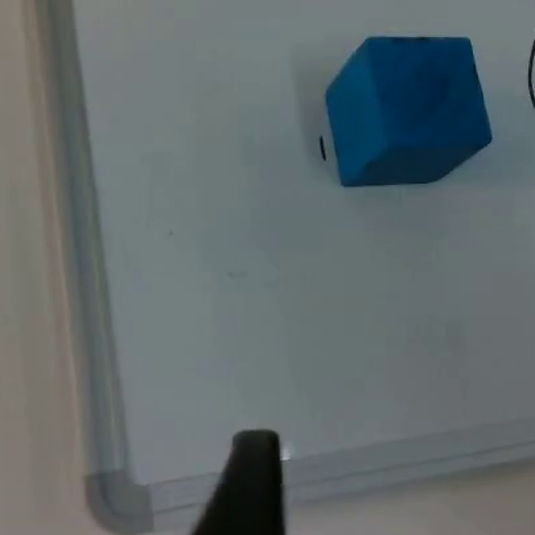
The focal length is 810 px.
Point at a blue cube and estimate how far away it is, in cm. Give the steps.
Position in the image: (410, 110)
Opposite edges: (330, 122), (482, 95)
Apparent size = sqrt((482 - 330)**2 + (122 - 95)**2) = 154 px
Physical size ~ 6.7 cm
Distance from the camera = focal length * physical size / apparent size = 810 * 6.7 / 154 = 35.2 cm
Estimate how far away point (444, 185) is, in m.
0.383
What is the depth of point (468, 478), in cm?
34.2
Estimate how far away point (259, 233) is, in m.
0.350
